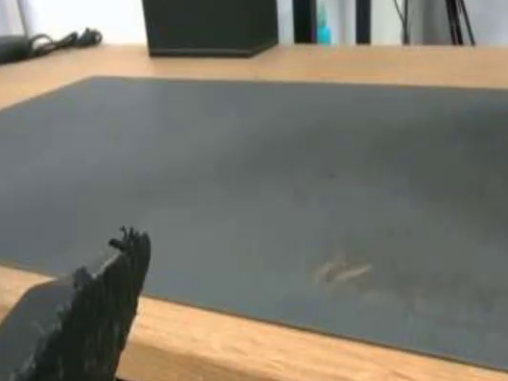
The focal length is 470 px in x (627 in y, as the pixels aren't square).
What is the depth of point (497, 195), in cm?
32.8
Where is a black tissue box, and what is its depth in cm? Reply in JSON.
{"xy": [211, 14], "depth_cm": 75.9}
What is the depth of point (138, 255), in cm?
12.0
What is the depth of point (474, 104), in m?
0.483
